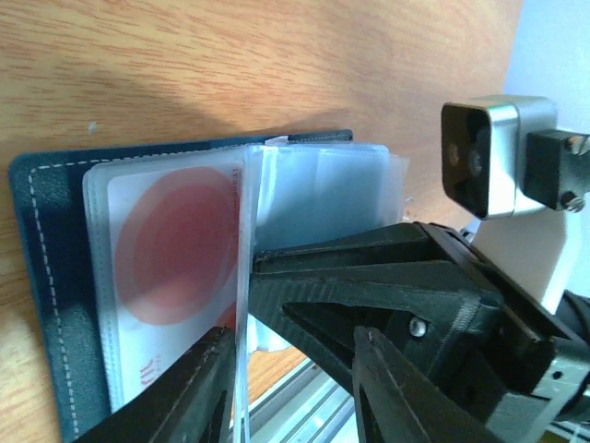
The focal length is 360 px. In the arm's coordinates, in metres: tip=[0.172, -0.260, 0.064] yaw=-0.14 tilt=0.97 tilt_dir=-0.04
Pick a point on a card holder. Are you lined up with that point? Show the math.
Card holder: pixel (46, 179)
Going straight down, the gripper lands at: (171, 285)
Error right in the image ≈ -0.028 m
Error up in the image ≈ 0.043 m
Image right, in the arm's axes = (cos(yaw), sin(yaw)) = (cos(-0.14), sin(-0.14)) = (0.990, -0.140)
Image up, in the arm's axes = (-sin(yaw), cos(yaw)) = (0.140, 0.990)
Move = error right * image right + error up * image up = -0.028 * (0.990, -0.140) + 0.043 * (0.140, 0.990) = (-0.022, 0.046) m
Goal = tip + move = (0.172, -0.260) + (-0.022, 0.046) = (0.150, -0.214) m
Distance to move = sqrt((-0.022)^2 + 0.046^2) = 0.051 m
Lined up (within 0.02 m)? 0.051 >= 0.02, so no
